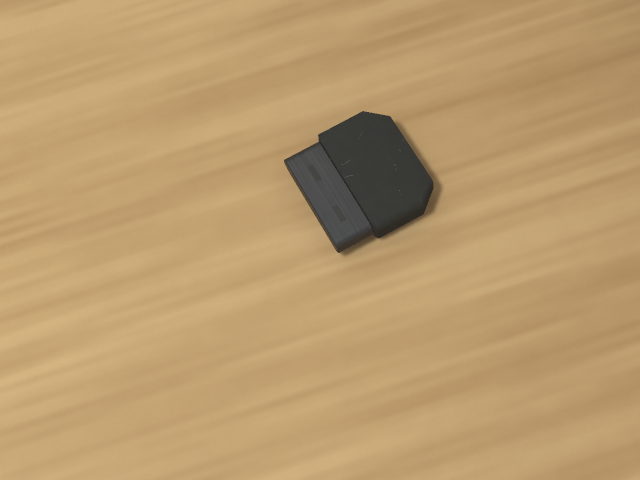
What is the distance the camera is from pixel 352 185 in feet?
0.927

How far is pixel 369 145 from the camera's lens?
0.287m

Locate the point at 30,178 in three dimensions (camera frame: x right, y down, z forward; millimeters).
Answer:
(-86, -18, 302)

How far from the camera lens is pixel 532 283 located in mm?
277

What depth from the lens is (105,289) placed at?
0.941 feet

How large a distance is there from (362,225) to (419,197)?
1.8 cm

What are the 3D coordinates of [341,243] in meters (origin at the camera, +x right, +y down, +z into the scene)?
(0.006, 0.001, 0.279)

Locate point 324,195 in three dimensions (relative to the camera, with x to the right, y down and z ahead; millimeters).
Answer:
(1, -12, 284)

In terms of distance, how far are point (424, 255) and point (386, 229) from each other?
0.013 metres

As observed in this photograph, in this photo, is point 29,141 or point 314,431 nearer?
point 314,431

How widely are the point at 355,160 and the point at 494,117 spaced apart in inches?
1.76

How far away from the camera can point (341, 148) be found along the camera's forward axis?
287 millimetres

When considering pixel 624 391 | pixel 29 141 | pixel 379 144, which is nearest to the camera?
pixel 624 391

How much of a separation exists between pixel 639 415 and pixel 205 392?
0.375 feet

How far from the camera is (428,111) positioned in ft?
0.982

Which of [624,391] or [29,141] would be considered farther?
[29,141]

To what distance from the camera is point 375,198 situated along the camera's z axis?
11.04 inches

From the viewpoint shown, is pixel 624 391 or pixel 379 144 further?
pixel 379 144

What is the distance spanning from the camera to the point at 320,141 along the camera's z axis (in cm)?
28.9

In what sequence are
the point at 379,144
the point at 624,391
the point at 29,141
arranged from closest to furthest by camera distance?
the point at 624,391 < the point at 379,144 < the point at 29,141

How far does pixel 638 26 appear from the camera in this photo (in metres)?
0.304

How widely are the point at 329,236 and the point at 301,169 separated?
2.2cm

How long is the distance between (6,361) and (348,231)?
4.00 inches
